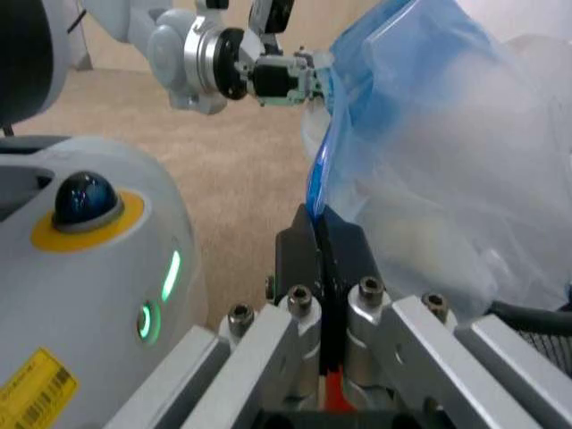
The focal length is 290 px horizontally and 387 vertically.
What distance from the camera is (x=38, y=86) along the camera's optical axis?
27.8 cm

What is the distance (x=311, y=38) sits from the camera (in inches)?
79.38

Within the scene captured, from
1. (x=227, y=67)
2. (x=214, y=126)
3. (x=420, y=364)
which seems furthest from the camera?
(x=214, y=126)

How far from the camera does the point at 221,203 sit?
0.849 m

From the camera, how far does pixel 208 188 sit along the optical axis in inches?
36.27

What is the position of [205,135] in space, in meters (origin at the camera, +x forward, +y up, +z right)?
(1.292, 0.270, -0.347)

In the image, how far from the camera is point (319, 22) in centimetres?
198.5

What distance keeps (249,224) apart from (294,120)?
2.565 ft

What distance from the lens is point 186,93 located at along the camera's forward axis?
0.429m

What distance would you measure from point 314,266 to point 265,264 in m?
0.545

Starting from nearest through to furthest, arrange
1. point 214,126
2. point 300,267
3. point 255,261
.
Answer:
point 300,267, point 255,261, point 214,126

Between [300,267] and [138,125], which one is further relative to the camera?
[138,125]

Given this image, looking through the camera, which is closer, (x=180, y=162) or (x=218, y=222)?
(x=218, y=222)

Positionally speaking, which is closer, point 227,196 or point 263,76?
point 263,76

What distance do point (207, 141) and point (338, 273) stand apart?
1206mm

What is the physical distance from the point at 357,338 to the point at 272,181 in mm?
859

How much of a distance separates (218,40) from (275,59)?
0.092 meters

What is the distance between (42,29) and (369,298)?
33.7 cm

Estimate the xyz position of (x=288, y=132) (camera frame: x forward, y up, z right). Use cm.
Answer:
(129.9, 28.0, 2.3)

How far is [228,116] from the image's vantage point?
1494 millimetres

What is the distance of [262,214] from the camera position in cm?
79.6

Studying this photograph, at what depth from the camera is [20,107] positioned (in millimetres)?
274

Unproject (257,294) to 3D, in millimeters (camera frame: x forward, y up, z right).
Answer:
(571, -115, -49)
